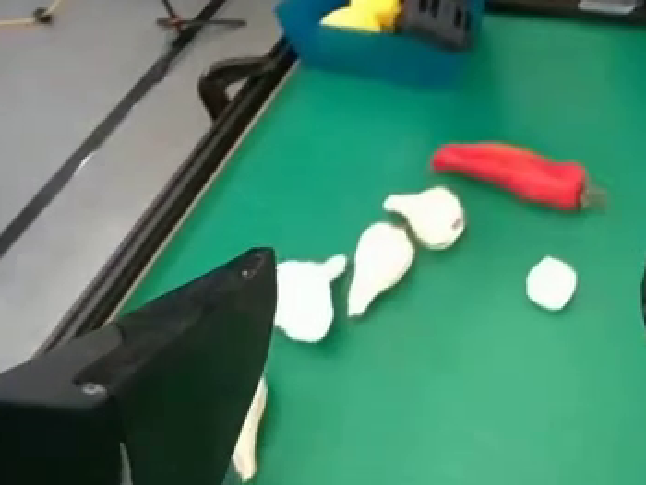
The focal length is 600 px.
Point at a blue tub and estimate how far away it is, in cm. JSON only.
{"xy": [397, 59], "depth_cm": 55.6}
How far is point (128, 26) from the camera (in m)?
2.192
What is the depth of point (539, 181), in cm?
44.5
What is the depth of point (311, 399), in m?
0.397
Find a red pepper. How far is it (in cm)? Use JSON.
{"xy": [545, 181], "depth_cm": 44.3}
